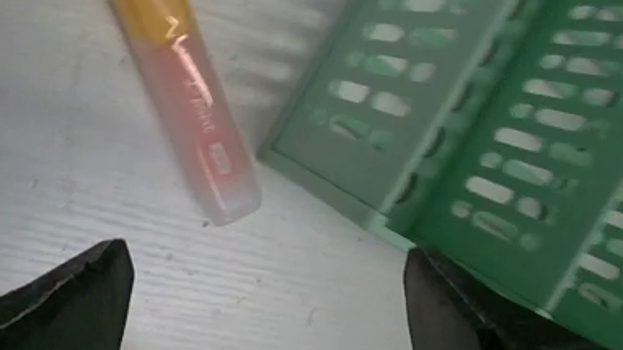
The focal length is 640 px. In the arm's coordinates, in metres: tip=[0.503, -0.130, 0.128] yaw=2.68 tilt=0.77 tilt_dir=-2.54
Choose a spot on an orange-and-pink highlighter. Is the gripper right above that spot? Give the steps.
Orange-and-pink highlighter: pixel (173, 65)
Spot straight below the gripper: (159, 171)
Offset right in the image ~ 0.003 m
Offset up in the image ~ 0.041 m
Image right, in the arm's axes = (cos(yaw), sin(yaw)) = (cos(2.68), sin(2.68)) = (-0.895, 0.445)
Image up, in the arm's axes = (-sin(yaw), cos(yaw)) = (-0.445, -0.895)
Move = offset right * image right + offset up * image up = 0.003 * (-0.895, 0.445) + 0.041 * (-0.445, -0.895) = (-0.021, -0.035) m
New position = tip + move = (0.503, -0.130) + (-0.021, -0.035) = (0.482, -0.165) m
Length of the move = sqrt((-0.021)**2 + (-0.035)**2) = 0.041 m
Lined up (within 0.02 m)? 0.041 >= 0.02, so no
